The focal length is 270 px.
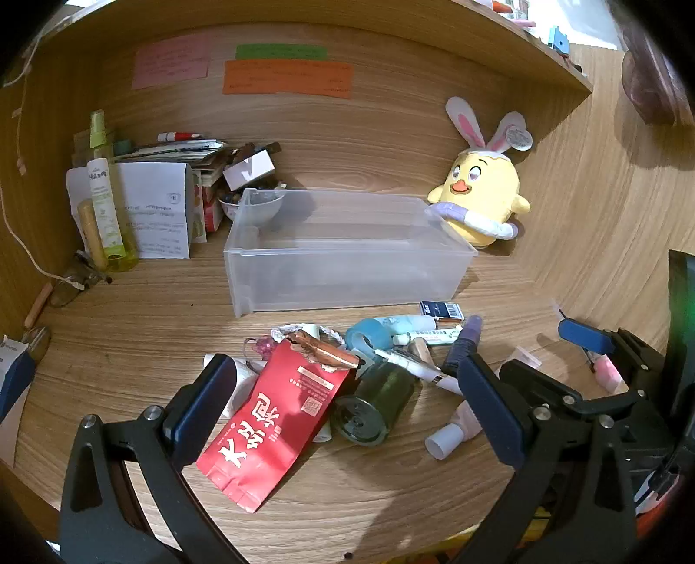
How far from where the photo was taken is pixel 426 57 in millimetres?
334

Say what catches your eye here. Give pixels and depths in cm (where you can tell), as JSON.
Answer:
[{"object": "clear plastic bin", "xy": [348, 264]}, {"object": "bowl", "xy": [252, 209]}, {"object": "red foil pouch", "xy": [278, 417], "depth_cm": 15.4}, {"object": "dark green jar", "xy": [373, 404], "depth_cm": 14.4}, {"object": "yellow chick plush", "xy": [481, 195], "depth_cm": 37.3}]

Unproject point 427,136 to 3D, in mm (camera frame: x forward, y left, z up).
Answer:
(435, -150, 272)

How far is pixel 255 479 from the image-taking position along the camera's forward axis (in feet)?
0.419

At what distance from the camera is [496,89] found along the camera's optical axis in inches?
14.75

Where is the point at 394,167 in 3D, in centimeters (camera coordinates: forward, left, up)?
(46.5, -8.8, 21.3)

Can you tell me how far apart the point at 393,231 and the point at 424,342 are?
23.1cm

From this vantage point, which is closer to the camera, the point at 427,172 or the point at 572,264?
the point at 572,264

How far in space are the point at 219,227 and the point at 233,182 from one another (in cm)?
8.2

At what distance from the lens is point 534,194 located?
1.229ft

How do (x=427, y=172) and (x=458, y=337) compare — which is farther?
(x=427, y=172)

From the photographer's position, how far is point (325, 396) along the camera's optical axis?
157 millimetres

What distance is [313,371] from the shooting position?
0.548 feet

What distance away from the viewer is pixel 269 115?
0.362 meters

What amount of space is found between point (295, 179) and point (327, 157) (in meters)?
0.068

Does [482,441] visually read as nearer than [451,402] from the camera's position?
Yes

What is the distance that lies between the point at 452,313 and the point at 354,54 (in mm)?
423

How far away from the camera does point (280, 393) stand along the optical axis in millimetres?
162
